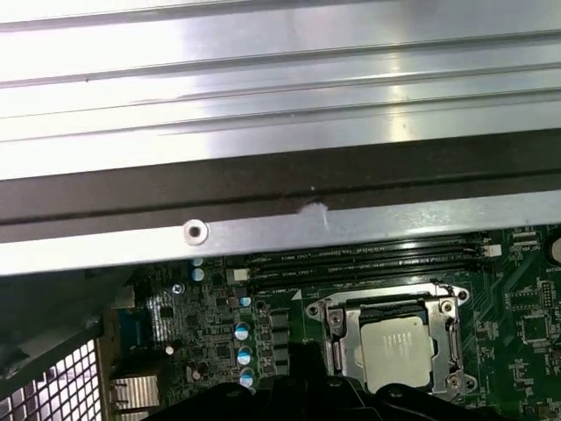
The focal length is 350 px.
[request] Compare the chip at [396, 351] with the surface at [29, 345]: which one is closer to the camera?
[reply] Looks like the surface at [29, 345].
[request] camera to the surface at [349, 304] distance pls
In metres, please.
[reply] Somewhere near 0.211 m.
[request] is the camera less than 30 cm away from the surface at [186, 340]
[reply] yes
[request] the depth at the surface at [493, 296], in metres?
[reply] 0.216 m from the camera.
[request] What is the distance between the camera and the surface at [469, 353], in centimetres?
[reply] Depth: 21.6 cm.
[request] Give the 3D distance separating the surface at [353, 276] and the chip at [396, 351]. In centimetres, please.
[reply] Looks like 5.1 cm.
